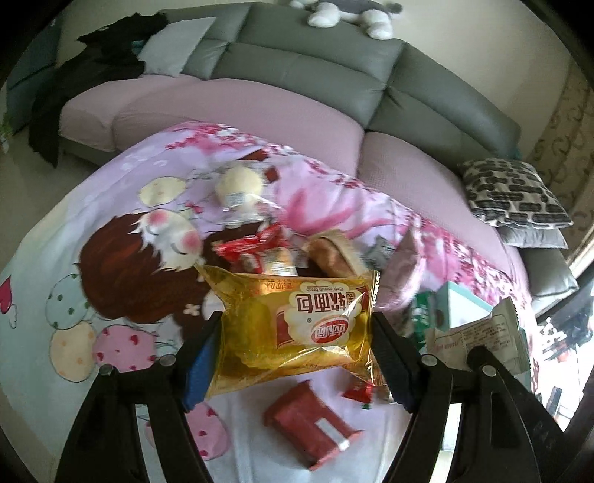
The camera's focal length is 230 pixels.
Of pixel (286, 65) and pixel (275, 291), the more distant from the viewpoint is pixel (286, 65).
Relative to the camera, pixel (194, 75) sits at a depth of 769 mm.
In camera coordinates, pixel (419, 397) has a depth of 55 mm.
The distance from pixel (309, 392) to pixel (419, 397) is 121 mm.
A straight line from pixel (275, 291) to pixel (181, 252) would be 163 mm long.
